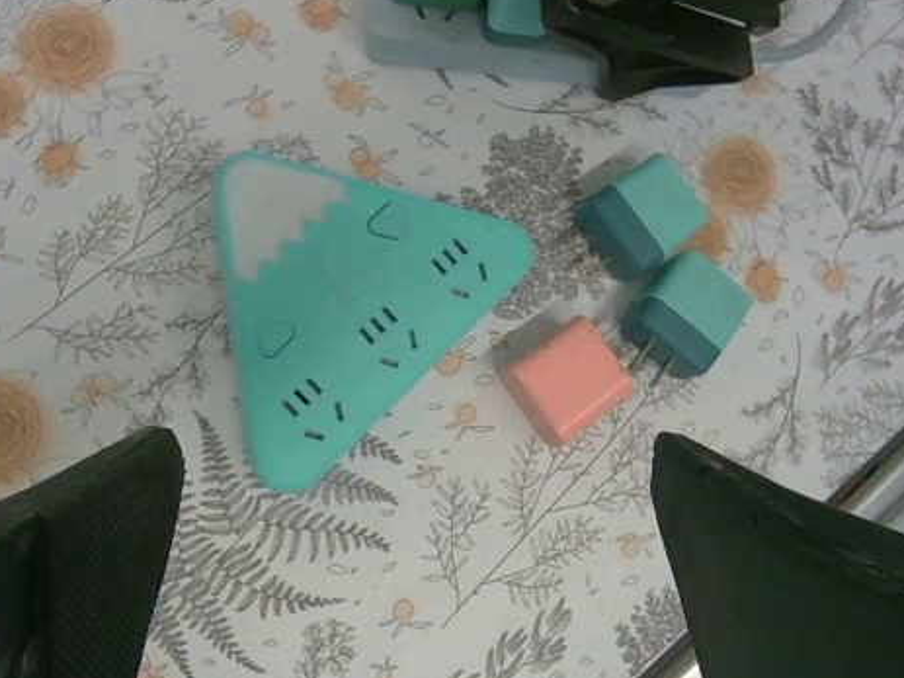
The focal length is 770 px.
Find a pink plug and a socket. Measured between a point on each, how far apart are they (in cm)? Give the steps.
Pink plug: at (573, 378), depth ≈ 32.7 cm
Socket: at (356, 280), depth ≈ 30.7 cm
Offset across the image ≈ 9.9 cm
Depth offset = 32.7 − 30.7 = 2.0 cm
Straight-line distance = √(offset across the image² + depth offset²) = √(9.9² + 2.0²) = 10.1 cm
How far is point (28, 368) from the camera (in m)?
0.322
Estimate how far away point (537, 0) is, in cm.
31.5
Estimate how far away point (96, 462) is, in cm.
12.3
